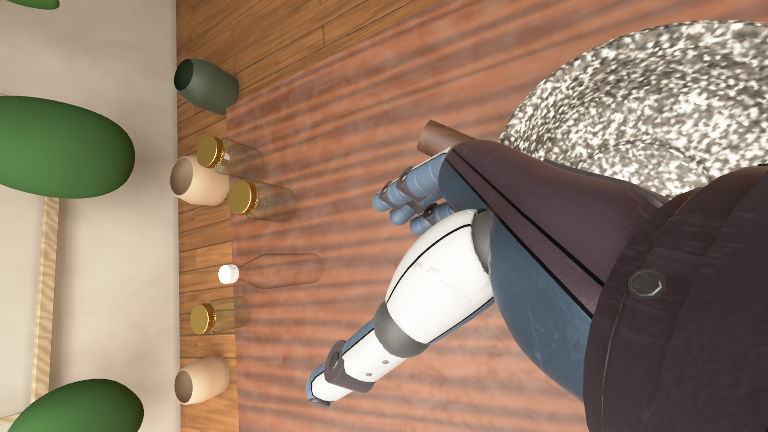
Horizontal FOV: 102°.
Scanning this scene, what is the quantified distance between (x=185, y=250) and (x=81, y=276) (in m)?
0.544

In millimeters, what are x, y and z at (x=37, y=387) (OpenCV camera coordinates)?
(-1612, 798, 1466)

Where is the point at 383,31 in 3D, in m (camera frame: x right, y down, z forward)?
(-0.001, -0.399, 0.682)

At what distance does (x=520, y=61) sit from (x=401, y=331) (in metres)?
0.593

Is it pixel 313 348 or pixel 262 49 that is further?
pixel 262 49

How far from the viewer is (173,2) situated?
2.556 meters

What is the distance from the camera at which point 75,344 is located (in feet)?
5.464

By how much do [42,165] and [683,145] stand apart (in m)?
1.954

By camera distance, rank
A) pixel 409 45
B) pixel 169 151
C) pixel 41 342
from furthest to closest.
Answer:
pixel 169 151
pixel 41 342
pixel 409 45

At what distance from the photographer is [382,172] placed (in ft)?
2.127

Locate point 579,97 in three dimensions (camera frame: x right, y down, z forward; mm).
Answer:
(263, -160, 425)

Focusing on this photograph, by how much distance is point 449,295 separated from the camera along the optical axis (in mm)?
77

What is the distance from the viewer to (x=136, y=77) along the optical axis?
2192 mm

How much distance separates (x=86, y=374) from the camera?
5.515ft

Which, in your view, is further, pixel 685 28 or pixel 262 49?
pixel 262 49

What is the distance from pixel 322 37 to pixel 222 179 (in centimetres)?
105.1

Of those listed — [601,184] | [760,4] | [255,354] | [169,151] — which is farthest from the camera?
[169,151]

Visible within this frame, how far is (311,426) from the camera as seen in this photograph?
666mm

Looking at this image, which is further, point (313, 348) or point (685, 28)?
point (313, 348)

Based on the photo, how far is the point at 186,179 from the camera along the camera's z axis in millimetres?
2089

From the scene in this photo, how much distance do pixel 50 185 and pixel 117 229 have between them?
0.692 meters

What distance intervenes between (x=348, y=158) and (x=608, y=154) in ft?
1.539

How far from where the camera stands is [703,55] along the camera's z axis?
353 mm
